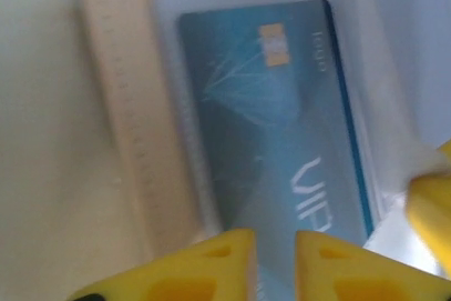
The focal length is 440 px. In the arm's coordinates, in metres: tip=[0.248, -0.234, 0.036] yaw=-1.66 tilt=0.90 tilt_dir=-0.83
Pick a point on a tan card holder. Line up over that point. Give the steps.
Tan card holder: pixel (119, 100)
Going straight down, the gripper lands at: (217, 237)
Gap right in the image ≈ -0.028 m
Gap up in the image ≈ 0.033 m
Image right, in the arm's axes = (cos(yaw), sin(yaw)) = (cos(-1.66), sin(-1.66)) = (-0.089, -0.996)
Image up, in the arm's axes = (-sin(yaw), cos(yaw)) = (0.996, -0.089)
Move = gap right · image right + gap up · image up = -0.028 · (-0.089, -0.996) + 0.033 · (0.996, -0.089) = (0.035, 0.025) m
Target = tip + move = (0.248, -0.234) + (0.035, 0.025) = (0.283, -0.209) m
Length of the move = √(0.035² + 0.025²) = 0.043 m
Lined up before the move (within 0.02 m)? 0.043 ≥ 0.02, so no
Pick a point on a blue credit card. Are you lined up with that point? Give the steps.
Blue credit card: pixel (268, 122)
Going straight down, the gripper lands at: (217, 237)
Gap right in the image ≈ 0.010 m
Gap up in the image ≈ 0.029 m
Image right, in the arm's axes = (cos(yaw), sin(yaw)) = (cos(-1.66), sin(-1.66)) = (-0.089, -0.996)
Image up, in the arm's axes = (-sin(yaw), cos(yaw)) = (0.996, -0.089)
Move = gap right · image right + gap up · image up = 0.010 · (-0.089, -0.996) + 0.029 · (0.996, -0.089) = (0.028, -0.013) m
Target = tip + move = (0.248, -0.234) + (0.028, -0.013) = (0.276, -0.247) m
Length of the move = √(0.028² + (-0.013)²) = 0.031 m
Lined up (within 0.02 m)? 0.031 ≥ 0.02, so no
